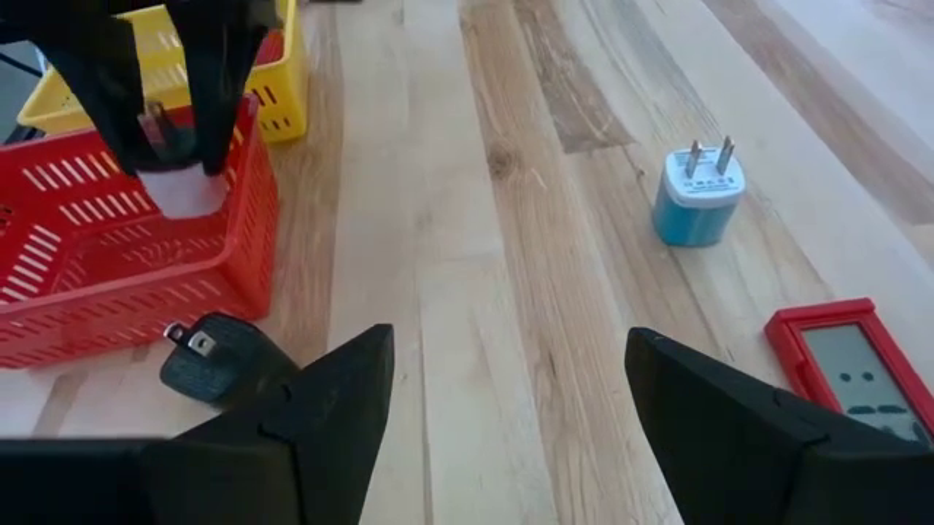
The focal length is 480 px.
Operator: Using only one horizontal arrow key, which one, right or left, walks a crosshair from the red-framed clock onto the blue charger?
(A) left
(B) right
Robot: A
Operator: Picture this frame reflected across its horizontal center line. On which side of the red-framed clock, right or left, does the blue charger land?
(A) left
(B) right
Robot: A
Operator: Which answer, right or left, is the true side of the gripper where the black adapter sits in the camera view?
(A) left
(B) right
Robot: A
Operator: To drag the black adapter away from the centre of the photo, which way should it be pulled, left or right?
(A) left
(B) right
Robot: A
